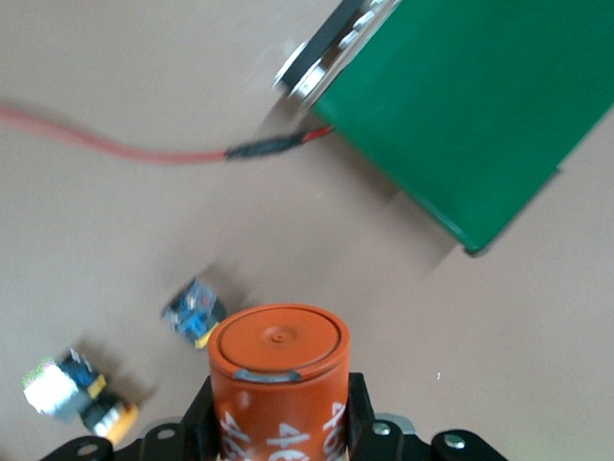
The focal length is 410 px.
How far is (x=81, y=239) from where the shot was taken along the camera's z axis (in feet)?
1.031

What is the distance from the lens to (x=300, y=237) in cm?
33.2

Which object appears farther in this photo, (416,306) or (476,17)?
(416,306)

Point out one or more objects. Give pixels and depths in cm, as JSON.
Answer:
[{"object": "orange cylinder", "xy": [279, 384], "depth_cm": 11.1}]

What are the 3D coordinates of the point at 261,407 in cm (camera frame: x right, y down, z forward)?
(-1.3, 5.0, 11.3)

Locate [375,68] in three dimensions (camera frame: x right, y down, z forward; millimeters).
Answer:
(41, -96, 243)

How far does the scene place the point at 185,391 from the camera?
1.164 feet

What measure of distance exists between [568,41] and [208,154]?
0.248m

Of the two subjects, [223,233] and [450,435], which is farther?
[223,233]

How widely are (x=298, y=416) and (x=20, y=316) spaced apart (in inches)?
12.16

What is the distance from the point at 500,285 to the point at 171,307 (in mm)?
282

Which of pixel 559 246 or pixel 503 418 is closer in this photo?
pixel 559 246

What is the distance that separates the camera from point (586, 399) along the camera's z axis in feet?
1.323

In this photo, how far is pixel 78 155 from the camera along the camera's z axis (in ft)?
0.983

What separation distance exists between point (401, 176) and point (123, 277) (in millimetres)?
228

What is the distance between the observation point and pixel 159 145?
30.4cm

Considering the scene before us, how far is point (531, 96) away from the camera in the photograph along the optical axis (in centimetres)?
25.4

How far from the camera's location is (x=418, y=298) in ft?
1.170
